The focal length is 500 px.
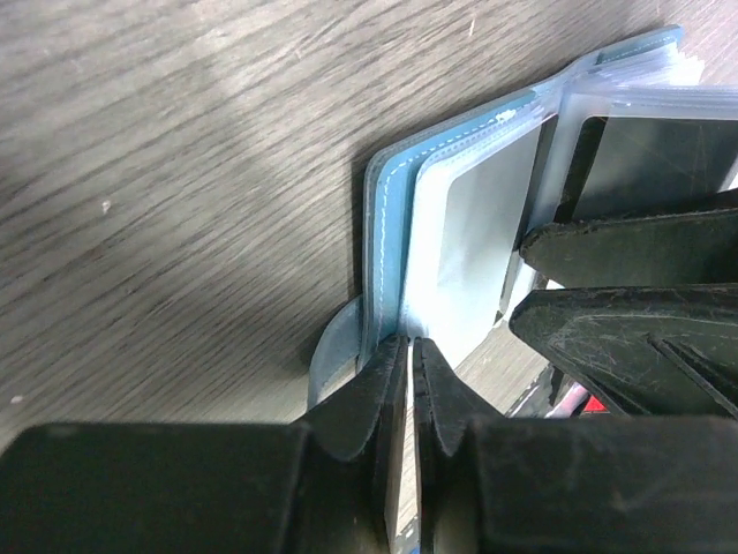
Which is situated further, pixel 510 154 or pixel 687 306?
pixel 510 154

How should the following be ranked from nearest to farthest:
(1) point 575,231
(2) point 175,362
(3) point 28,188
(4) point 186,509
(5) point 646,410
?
(4) point 186,509, (3) point 28,188, (2) point 175,362, (5) point 646,410, (1) point 575,231

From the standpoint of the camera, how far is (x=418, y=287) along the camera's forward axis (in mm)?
133

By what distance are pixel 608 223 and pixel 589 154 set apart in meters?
0.023

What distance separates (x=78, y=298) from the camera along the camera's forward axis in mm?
77

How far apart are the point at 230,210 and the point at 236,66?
0.93 inches

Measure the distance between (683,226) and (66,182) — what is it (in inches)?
6.26

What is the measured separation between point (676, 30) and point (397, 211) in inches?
5.99

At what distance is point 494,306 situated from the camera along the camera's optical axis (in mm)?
189

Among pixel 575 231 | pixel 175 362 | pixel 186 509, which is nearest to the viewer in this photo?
pixel 186 509

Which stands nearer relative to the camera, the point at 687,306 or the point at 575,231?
the point at 687,306

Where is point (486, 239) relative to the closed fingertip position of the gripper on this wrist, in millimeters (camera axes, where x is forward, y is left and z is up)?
(3, -26, 30)

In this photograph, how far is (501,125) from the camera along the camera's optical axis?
0.123 m

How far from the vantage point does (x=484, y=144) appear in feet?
0.397

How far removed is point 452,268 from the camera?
0.480 ft

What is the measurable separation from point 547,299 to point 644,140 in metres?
0.061

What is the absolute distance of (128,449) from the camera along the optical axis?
34mm

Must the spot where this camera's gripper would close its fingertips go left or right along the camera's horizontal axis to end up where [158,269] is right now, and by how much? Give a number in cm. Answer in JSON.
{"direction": "left", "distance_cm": 4.5}

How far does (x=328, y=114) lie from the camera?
3.57 inches

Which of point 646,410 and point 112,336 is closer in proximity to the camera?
point 112,336

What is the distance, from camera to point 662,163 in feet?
0.489

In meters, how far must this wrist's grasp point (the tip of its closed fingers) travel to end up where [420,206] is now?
0.049

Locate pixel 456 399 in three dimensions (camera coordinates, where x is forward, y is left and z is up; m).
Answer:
(0.090, -0.016, -0.022)

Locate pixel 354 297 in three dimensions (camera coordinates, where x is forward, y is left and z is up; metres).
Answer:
(0.128, 0.003, -0.005)

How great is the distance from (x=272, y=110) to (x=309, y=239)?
0.097 feet

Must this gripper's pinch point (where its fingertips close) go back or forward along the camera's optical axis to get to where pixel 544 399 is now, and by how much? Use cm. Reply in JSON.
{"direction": "forward", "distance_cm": 23.4}

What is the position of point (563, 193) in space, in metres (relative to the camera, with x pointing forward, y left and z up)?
(0.159, -0.064, 0.028)
